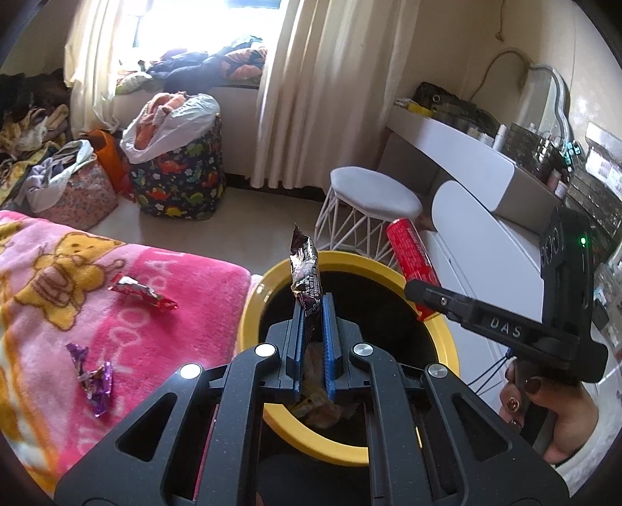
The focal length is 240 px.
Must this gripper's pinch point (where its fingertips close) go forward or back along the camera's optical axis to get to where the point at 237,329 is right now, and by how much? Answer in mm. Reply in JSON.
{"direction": "forward", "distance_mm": 135}

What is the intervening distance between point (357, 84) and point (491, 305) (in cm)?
119.2

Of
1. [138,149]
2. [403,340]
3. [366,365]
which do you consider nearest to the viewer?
[366,365]

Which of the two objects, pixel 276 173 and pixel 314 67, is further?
pixel 276 173

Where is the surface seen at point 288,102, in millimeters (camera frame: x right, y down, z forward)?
(-110, -705, 1006)

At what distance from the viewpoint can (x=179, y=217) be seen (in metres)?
1.093

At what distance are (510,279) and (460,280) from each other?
0.600 feet

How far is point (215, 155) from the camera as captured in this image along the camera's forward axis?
1058 mm

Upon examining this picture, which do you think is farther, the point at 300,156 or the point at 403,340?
the point at 300,156

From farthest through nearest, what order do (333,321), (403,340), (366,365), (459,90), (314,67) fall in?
(459,90) > (314,67) > (403,340) > (333,321) > (366,365)

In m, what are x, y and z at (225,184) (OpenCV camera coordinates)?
(-0.504, -0.369, 1.313)

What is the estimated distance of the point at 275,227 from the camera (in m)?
1.242

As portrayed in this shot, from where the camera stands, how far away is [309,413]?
32.7cm

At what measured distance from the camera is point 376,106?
1.041m

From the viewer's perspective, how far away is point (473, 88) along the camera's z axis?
90.2 cm

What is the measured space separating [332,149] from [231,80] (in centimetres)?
70.9

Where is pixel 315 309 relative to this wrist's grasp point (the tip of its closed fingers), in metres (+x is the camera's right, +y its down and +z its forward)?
(0.002, -0.005, -0.018)

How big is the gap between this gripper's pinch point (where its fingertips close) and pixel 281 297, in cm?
15.5

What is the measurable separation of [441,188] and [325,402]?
0.699m

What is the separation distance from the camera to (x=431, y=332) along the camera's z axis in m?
0.291

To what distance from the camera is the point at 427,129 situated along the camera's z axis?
77.5 cm

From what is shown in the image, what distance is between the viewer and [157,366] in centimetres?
18.8

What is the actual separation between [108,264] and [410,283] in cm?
37.6

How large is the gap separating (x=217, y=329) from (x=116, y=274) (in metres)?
0.170

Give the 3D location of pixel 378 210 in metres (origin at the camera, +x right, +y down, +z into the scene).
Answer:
(0.206, -0.114, 0.710)

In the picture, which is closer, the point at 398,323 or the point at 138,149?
the point at 398,323

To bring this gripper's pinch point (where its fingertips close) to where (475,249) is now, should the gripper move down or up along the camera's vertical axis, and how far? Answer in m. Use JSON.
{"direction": "up", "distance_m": 0.030}
